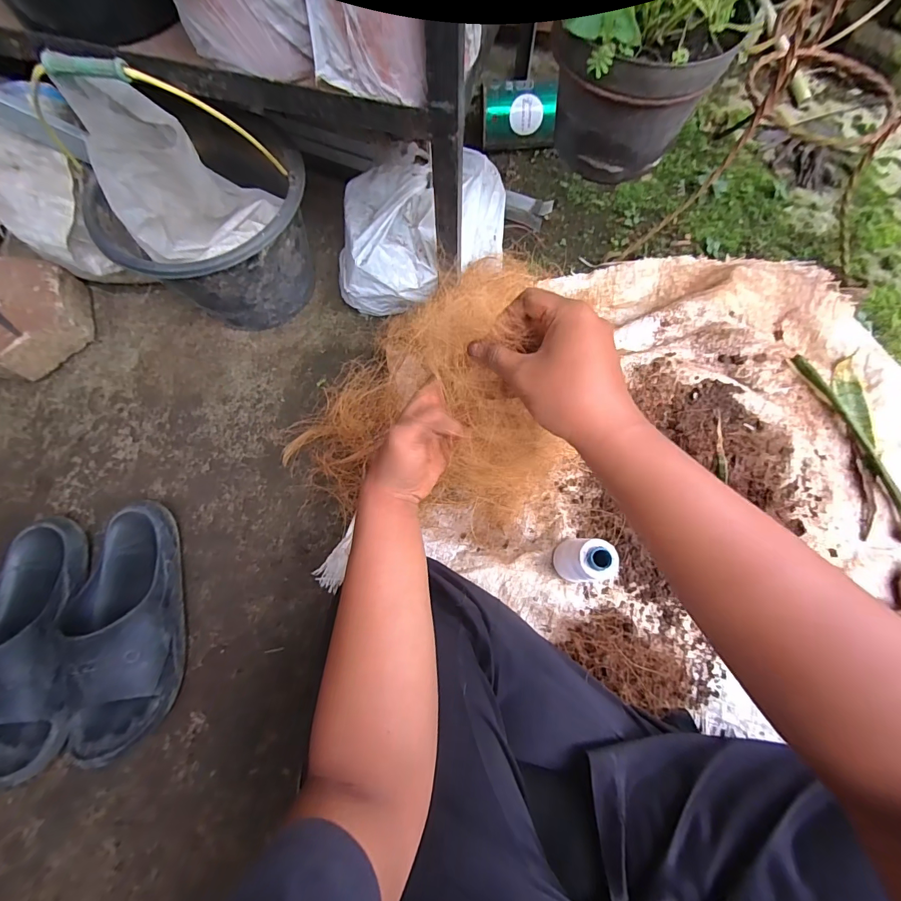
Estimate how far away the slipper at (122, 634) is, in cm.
51.1
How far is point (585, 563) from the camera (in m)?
0.476
